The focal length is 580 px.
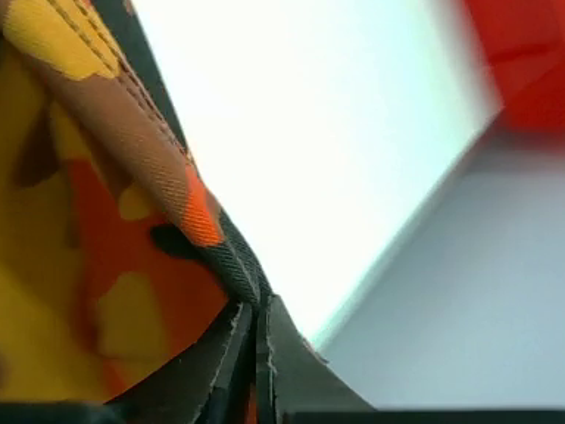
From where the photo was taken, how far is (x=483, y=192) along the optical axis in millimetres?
412

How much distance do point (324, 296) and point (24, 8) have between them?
9.59 inches

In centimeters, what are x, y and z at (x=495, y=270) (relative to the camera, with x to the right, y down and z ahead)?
(12.9, 3.5, 34.8)

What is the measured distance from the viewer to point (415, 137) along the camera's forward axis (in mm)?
371

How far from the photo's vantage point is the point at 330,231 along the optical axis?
1.084ft

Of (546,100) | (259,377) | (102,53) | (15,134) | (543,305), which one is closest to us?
(259,377)

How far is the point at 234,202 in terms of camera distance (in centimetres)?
29.2

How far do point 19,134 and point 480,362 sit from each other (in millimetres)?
246

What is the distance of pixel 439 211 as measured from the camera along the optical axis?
41.6 centimetres

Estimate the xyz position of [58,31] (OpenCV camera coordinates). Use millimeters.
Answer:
(-46, -37, 119)

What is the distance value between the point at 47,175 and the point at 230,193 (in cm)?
9.3

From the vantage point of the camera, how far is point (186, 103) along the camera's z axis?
273 millimetres

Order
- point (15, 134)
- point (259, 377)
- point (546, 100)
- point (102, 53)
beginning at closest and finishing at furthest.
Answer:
point (259, 377) < point (102, 53) < point (15, 134) < point (546, 100)

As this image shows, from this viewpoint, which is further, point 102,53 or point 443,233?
point 443,233

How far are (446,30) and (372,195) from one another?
0.126 meters

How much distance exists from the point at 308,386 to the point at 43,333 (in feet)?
0.564

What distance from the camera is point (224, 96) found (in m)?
0.286

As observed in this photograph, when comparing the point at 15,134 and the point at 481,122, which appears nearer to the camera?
the point at 15,134

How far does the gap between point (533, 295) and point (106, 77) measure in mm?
274

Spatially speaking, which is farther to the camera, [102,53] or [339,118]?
[339,118]

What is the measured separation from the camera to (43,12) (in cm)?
11.7

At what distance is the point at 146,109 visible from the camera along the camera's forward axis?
128 millimetres

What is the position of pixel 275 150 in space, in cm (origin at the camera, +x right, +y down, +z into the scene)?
(-0.4, -3.2, 30.6)
